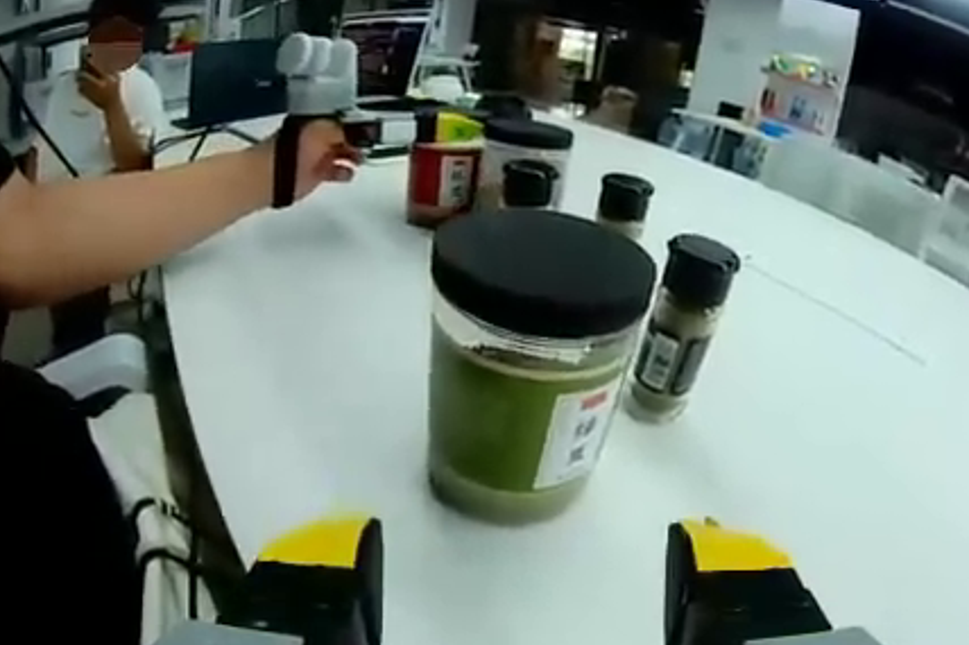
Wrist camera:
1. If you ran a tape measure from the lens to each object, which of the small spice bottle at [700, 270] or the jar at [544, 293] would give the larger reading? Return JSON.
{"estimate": "the small spice bottle"}
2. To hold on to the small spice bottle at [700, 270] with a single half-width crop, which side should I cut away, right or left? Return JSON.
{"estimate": "left"}
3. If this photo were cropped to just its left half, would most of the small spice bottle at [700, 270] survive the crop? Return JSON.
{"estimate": "no"}
